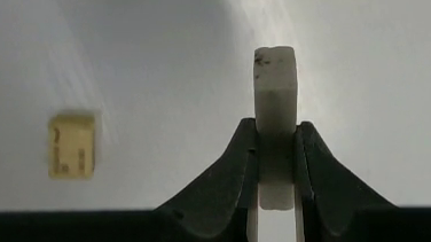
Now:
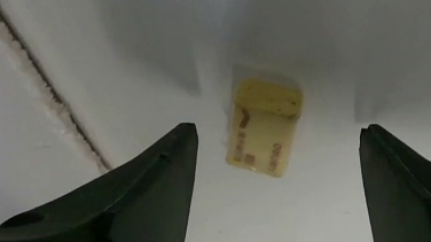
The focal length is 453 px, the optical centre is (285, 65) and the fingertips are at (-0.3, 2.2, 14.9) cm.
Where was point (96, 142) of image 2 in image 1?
out of view
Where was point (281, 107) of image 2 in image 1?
[80, 121]
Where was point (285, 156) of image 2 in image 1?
[90, 159]
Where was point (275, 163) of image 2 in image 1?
[83, 166]
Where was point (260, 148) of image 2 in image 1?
[70, 156]
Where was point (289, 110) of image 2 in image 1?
[85, 123]
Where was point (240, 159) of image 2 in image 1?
[58, 171]
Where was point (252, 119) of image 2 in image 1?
[62, 134]
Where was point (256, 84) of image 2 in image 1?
[62, 115]
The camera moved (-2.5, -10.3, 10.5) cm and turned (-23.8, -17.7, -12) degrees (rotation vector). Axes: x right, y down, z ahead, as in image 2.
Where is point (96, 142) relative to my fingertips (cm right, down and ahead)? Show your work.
In image 1: out of view, so can't triangulate
Depth by eye ≈ 18.9 cm
Right of the camera = (x − centre x) × depth / focal length = (96 − 285) × 18.9 / 453 = -7.9 cm
Down from the camera = (y − centre y) × depth / focal length = (142 − 65) × 18.9 / 453 = 3.2 cm
From the fingertips = (right, down, depth) − fingertips = (-7.9, 3.2, 18.9) − (-0.3, 2.2, 14.9) = (-7.6, 1.0, 4.0) cm
Would the fingertips close on that exact spot? no
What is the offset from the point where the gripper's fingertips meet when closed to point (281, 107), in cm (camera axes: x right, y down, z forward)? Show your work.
In image 1: (80, 121)
Lens distortion: small
With the camera's turn undone = (80, 121) rotated by (23.8, 17.7, 12) degrees = (240, -97)
Parallax in y = -97 − 107 = -204 px
Pixels from centre = -97 − 65 = -162 px
Depth = (focal length × move down − pixels from centre × move ahead) / parallax = (453 × (-10.3) − (-162) × 10.5) / (-204) = (-4665.9 − (-1701)) / (-204) = -2964.9 / (-204) = 14.5 cm
Right of the camera = (x − centre x) × depth / focal length = (281 − 285) × 14.5 / 453 = -0.1 cm
Down from the camera = (y − centre y) × depth / focal length = (107 − 65) × 14.5 / 453 = 1.3 cm
From the fingertips = (right, down, depth) − fingertips = (-0.1, 1.3, 14.5) − (-0.3, 2.2, 14.9) = (0.2, -0.9, -0.4) cm
Would the fingertips close on that exact spot? yes
